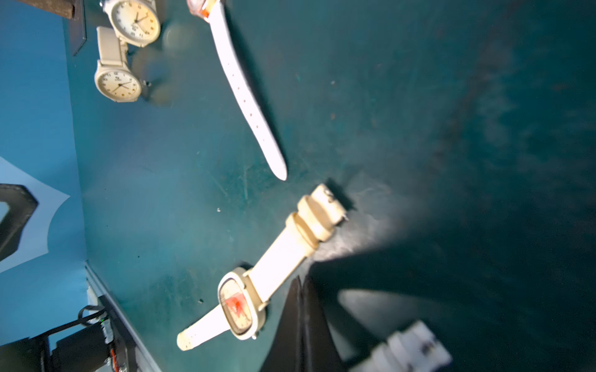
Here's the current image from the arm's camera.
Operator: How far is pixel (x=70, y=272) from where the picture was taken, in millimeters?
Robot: Looks like 522 mm.
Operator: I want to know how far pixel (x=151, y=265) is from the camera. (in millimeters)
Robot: Around 228 mm.
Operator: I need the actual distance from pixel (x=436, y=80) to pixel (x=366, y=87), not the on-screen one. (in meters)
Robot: My estimate is 0.023 m.
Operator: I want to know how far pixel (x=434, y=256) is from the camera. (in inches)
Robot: I'd estimate 2.7 in.
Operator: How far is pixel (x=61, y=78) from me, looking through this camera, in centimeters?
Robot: Estimated at 50.2 cm.
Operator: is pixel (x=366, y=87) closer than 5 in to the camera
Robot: yes
